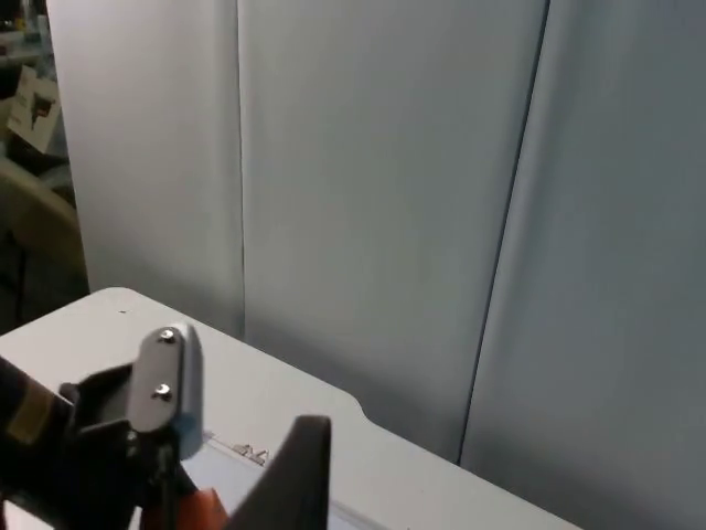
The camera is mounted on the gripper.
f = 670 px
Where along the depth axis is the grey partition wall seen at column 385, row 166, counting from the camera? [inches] 30.6 in
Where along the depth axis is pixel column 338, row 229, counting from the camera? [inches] 33.8 in
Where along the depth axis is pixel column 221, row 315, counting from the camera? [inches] 42.4 in
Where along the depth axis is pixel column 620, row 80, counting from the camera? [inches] 23.5 in
